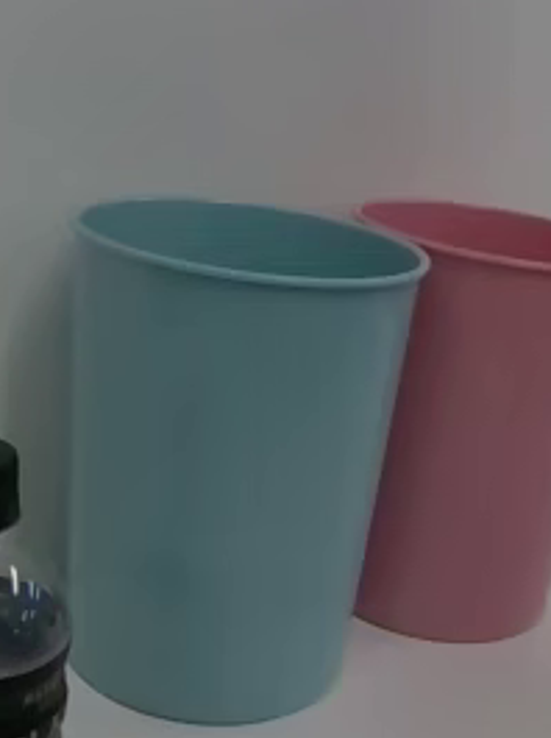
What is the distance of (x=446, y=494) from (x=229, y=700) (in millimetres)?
162

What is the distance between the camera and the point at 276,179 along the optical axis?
2.044ft

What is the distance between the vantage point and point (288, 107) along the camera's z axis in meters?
0.613

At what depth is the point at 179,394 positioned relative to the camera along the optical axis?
458 millimetres

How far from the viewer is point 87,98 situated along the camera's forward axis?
1.802ft

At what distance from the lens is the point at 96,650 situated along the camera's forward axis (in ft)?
1.704

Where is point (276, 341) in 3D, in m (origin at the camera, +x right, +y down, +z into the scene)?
(0.001, -0.010, 0.448)

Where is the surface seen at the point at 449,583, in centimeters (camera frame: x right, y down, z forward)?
(9.7, 11.9, 59.5)

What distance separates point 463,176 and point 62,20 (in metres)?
0.275

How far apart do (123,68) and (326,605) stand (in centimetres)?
27.7

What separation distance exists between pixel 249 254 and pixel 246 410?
15.4 centimetres

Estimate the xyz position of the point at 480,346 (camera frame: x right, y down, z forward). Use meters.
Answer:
(0.103, -0.010, 0.552)

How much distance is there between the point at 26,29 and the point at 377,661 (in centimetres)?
35.9

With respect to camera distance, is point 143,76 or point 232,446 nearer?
point 232,446

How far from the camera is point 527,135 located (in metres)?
0.718

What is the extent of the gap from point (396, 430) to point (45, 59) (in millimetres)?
247

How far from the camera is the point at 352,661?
0.581 m

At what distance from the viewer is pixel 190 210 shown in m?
0.581

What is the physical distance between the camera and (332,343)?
457mm
